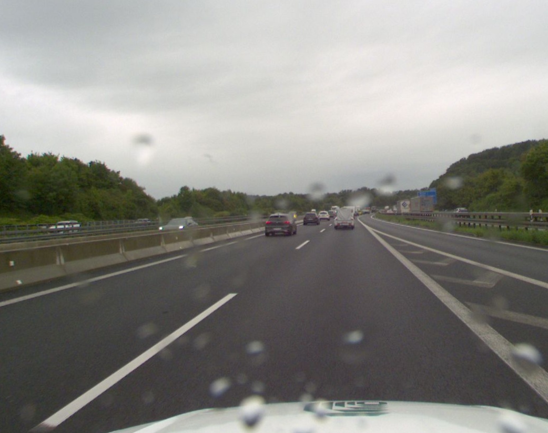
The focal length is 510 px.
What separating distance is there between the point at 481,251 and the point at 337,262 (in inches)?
231

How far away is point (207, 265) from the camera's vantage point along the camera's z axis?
1573cm

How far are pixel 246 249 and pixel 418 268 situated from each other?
997 cm

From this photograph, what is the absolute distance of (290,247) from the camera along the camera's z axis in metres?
22.7

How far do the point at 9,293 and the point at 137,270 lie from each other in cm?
396

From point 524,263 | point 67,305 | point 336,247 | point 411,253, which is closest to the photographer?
point 67,305

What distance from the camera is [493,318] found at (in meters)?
6.75

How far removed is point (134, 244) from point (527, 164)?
58.3 metres

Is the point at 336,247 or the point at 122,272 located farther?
the point at 336,247

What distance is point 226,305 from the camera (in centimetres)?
871

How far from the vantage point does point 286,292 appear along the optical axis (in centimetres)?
987

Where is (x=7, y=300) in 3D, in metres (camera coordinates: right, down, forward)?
(-4.72, 1.49, 9.99)

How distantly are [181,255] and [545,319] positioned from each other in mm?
14625

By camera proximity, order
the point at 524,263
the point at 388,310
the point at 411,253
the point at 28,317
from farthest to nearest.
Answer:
1. the point at 411,253
2. the point at 524,263
3. the point at 28,317
4. the point at 388,310

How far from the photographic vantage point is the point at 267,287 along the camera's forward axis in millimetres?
10536

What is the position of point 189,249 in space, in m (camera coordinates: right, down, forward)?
(-3.51, 1.39, 22.88)

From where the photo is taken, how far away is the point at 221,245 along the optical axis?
24.8 m

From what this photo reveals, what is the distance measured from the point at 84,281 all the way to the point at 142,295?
3013 mm

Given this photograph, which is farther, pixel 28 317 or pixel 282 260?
pixel 282 260

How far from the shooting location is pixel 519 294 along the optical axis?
27.8 ft

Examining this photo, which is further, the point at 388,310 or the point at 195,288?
the point at 195,288

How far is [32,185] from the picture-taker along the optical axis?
79064mm

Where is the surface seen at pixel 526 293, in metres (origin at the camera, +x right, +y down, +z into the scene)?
(4.56, 1.37, 8.68)
